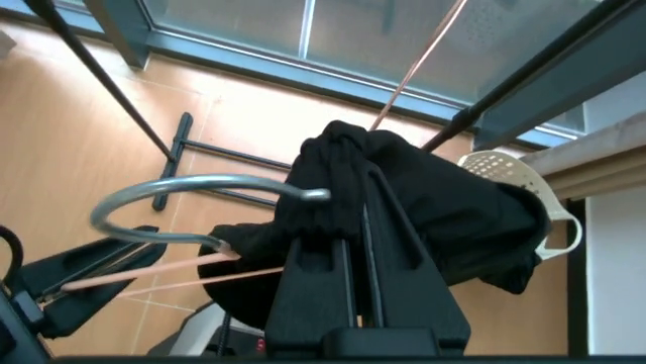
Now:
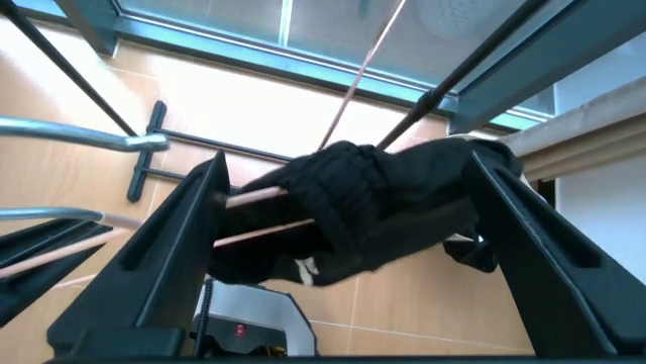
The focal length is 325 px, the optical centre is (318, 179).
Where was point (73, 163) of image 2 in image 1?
[102, 171]
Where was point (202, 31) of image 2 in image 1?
[229, 46]
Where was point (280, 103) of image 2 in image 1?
[303, 116]
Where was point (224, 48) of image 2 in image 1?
[249, 61]
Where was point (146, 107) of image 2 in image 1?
[173, 119]
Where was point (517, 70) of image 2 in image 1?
[546, 86]
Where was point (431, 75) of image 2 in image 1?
[456, 90]
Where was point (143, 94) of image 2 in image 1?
[171, 106]
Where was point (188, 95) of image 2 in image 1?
[214, 107]
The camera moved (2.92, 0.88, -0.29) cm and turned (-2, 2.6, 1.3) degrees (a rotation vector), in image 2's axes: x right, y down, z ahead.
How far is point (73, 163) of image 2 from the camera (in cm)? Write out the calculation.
Same point in image 1: (102, 171)
Lens distortion: small
With the camera's turn undone = (102, 171) rotated by (2, -2.6, -1.3) degrees = (80, 164)
Disparity in x = 80 - 73 = 7 px, too small to triangulate
Depth by eye ≈ 116.8 cm
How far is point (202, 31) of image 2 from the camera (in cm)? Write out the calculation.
Same point in image 1: (229, 46)
Lens distortion: small
With the camera's turn undone = (229, 46) rotated by (2, -2.6, -1.3) degrees = (208, 33)
Disparity in x = 208 - 202 = 6 px, too small to triangulate
Depth by eye ≈ 129.3 cm
